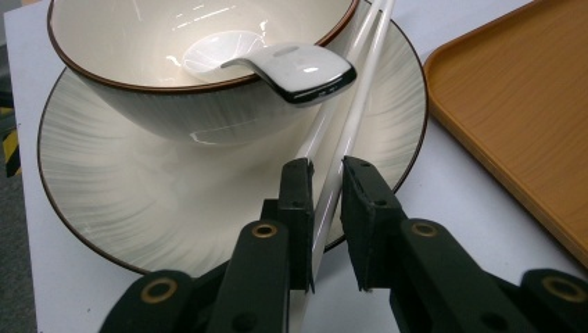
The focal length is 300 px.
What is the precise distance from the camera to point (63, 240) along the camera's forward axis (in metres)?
0.14

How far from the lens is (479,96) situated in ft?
0.53

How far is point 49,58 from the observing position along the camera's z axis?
203 millimetres

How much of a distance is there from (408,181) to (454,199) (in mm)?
22

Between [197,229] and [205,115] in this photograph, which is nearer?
[205,115]

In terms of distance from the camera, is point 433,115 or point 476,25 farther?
point 476,25

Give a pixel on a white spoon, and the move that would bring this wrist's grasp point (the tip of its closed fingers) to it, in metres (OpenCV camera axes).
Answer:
[276,63], offset (-0.014, -0.030, -0.043)

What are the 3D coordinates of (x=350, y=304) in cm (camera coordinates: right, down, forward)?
(2.3, 5.6, 12.1)

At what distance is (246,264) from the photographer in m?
0.06

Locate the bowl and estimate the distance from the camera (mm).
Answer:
(174, 89), 82 mm

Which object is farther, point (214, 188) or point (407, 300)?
point (214, 188)

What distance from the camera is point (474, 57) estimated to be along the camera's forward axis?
0.574 ft

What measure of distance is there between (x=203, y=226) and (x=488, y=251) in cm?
12.4

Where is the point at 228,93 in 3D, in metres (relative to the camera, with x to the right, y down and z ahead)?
(-0.018, -0.020, 0.085)

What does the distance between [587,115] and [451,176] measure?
8.0 cm

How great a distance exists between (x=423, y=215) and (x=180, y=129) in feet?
0.36

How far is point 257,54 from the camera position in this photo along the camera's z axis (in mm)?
77

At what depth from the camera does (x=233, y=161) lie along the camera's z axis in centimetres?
14.8

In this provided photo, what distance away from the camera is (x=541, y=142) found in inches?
5.78
